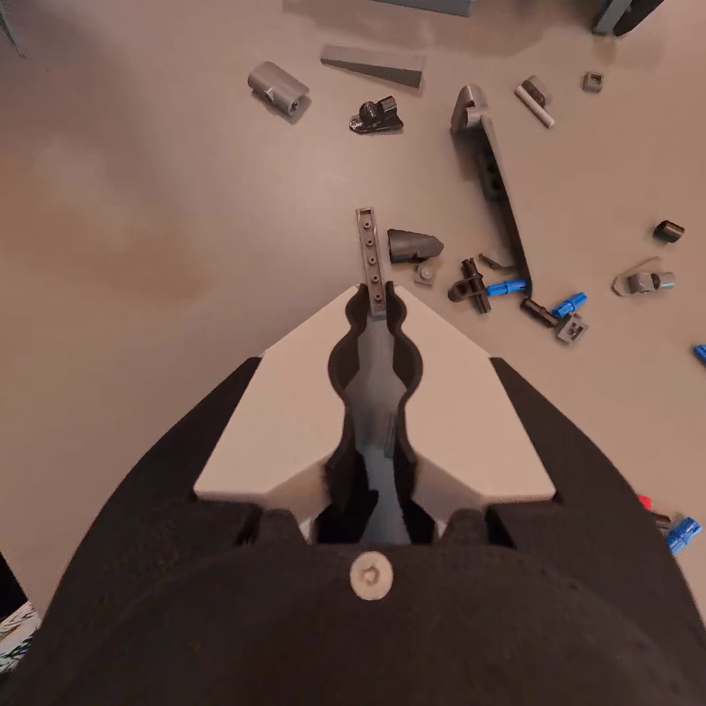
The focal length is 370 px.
Q1. Let me know the depth of the long dark panel at (492, 178). Answer in meters.
A1. 0.147 m

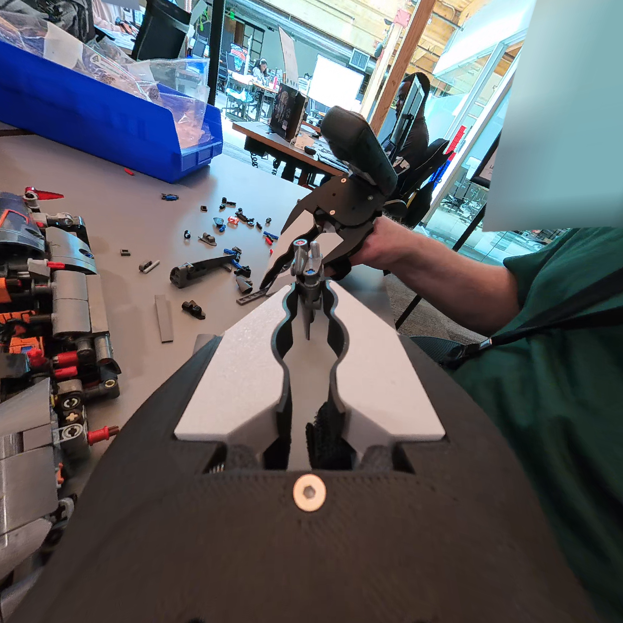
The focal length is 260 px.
Q2. Let me know the depth of the blue bin at (101, 111). Answer in meters.
A2. 0.364 m

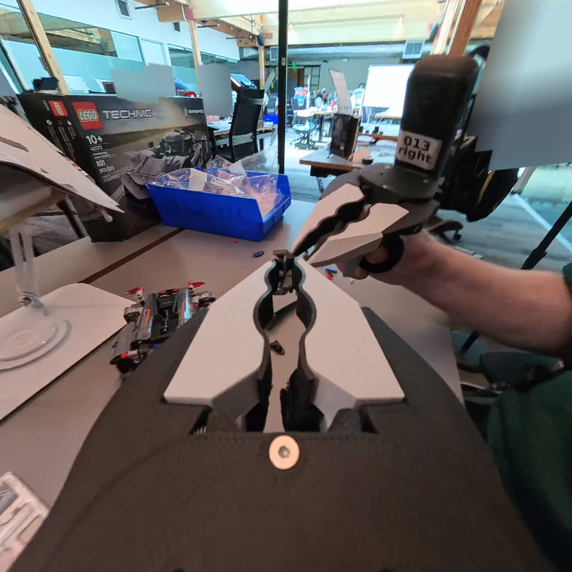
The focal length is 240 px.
Q3. Let me know the depth of the point at (391, 49). Answer in meters.
A3. 4.882 m

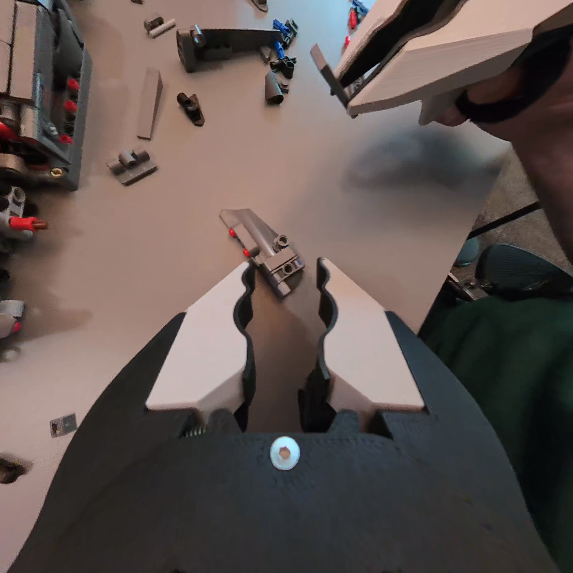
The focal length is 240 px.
Q4. Let me know the depth of the point at (439, 2). Answer in meters.
A4. 0.099 m

